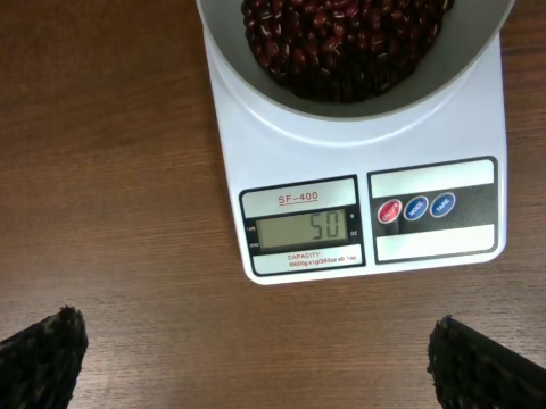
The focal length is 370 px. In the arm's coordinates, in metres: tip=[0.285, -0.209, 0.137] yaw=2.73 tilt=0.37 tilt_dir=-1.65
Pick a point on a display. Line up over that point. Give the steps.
Display: at (313, 227)
Spot straight below the gripper: (289, 238)
Error right in the image ≈ 0.013 m
Error up in the image ≈ 0.007 m
Image right, in the arm's axes = (cos(yaw), sin(yaw)) = (cos(2.73), sin(2.73)) = (-0.916, 0.400)
Image up, in the arm's axes = (-sin(yaw), cos(yaw)) = (-0.400, -0.916)
Move = error right · image right + error up · image up = 0.013 · (-0.916, 0.400) + 0.007 · (-0.400, -0.916) = (-0.015, -0.001) m
Target = tip + move = (0.285, -0.209) + (-0.015, -0.001) = (0.270, -0.210) m
Distance to move = √((-0.015)² + (-0.001)²) = 0.015 m
Lined up already (within 0.02 m)? 0.015 < 0.02, so yes
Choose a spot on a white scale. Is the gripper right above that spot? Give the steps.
White scale: at (369, 198)
Spot straight below the gripper: (289, 238)
Error right in the image ≈ 0.044 m
Error up in the image ≈ 0.026 m
Image right, in the arm's axes = (cos(yaw), sin(yaw)) = (cos(2.73), sin(2.73)) = (-0.916, 0.400)
Image up, in the arm's axes = (-sin(yaw), cos(yaw)) = (-0.400, -0.916)
Move = error right · image right + error up · image up = 0.044 · (-0.916, 0.400) + 0.026 · (-0.400, -0.916) = (-0.051, -0.006) m
Target = tip + move = (0.285, -0.209) + (-0.051, -0.006) = (0.234, -0.215) m
Distance to move = √((-0.051)² + (-0.006)²) = 0.051 m
Lined up (within 0.02 m)? 0.051 ≥ 0.02, so no
